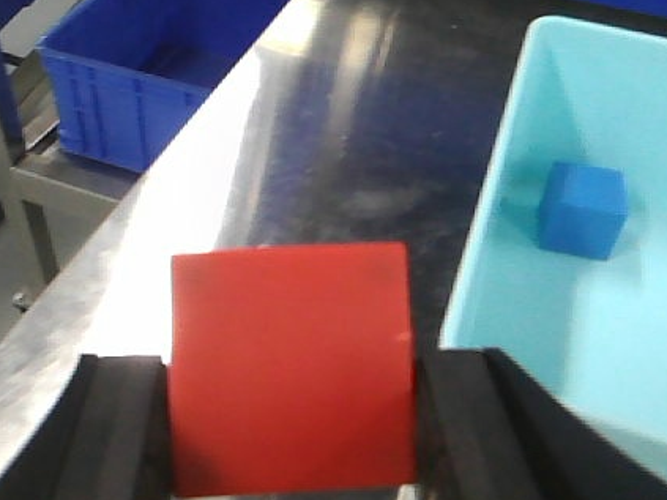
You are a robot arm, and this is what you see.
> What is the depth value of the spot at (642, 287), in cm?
41.0 centimeters from the camera.
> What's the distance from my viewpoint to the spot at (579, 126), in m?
0.432 meters, roughly.
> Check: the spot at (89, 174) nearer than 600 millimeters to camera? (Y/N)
N
